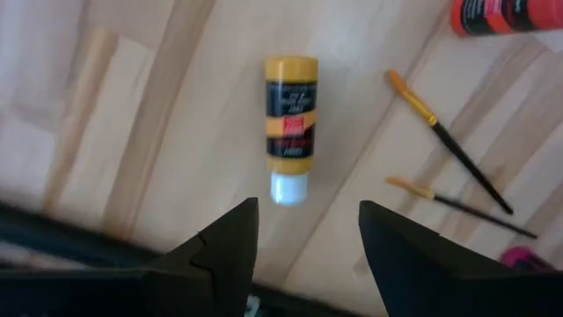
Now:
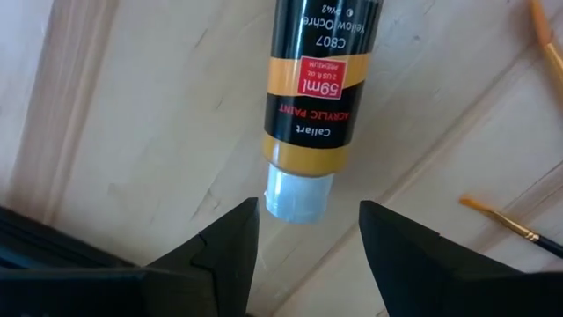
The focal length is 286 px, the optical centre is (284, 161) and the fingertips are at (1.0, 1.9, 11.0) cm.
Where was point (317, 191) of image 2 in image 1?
[301, 183]
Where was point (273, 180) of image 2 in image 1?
[274, 180]
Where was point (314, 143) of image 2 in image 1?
[294, 156]
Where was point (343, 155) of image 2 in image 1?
[312, 161]
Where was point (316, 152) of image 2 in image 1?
[296, 161]
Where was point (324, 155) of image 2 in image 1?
[301, 162]
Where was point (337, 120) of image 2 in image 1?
[304, 143]
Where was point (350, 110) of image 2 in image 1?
[310, 138]
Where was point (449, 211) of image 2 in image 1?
[381, 188]
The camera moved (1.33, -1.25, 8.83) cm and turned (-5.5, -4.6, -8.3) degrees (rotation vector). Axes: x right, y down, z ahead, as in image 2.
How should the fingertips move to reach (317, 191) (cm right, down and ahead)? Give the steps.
In image 1: (301, 183)
Lens distortion: small
With the camera's turn undone = (301, 183) rotated by (5.5, 4.6, 8.3) degrees = (323, 160)
Shift in y = 160 − 191 = -31 px
Pixels from centre = 160 − 161 = -1 px
Depth = (focal length × move down − pixels from centre × move ahead) / shift = (286 × (-1.25) − (-1) × 8.83) / (-31) = (-357.5 − (-8.83)) / (-31) = -348.67 / (-31) = 11.2 cm
Right of the camera = (x − centre x) × depth / focal length = (317 − 284) × 11.2 / 286 = 1.3 cm
Down from the camera = (y − centre y) × depth / focal length = (191 − 161) × 11.2 / 286 = 1.2 cm
Offset = (right, down, depth) − fingertips = (1.3, 1.2, 11.2) − (1.0, 1.9, 11.0) = (0.3, -0.7, 0.2) cm
Between the fingers? maybe
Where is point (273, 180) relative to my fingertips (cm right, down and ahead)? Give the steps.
In image 1: (274, 180)
Lens distortion: small
With the camera's turn undone = (274, 180) rotated by (5.5, 4.6, 8.3) degrees = (296, 153)
Shift in y = 153 − 180 = -27 px
Pixels from centre = 153 − 161 = -8 px
Depth = (focal length × move down − pixels from centre × move ahead) / shift = (286 × (-1.25) − (-8) × 8.83) / (-27) = (-357.5 − (-70.64)) / (-27) = -286.86 / (-27) = 10.6 cm
Right of the camera = (x − centre x) × depth / focal length = (273 − 284) × 10.6 / 286 = -0.4 cm
Down from the camera = (y − centre y) × depth / focal length = (180 − 161) × 10.6 / 286 = 0.7 cm
Offset = (right, down, depth) − fingertips = (-0.4, 0.7, 10.6) − (1.0, 1.9, 11.0) = (-1.4, -1.2, -0.4) cm
Between the fingers? maybe
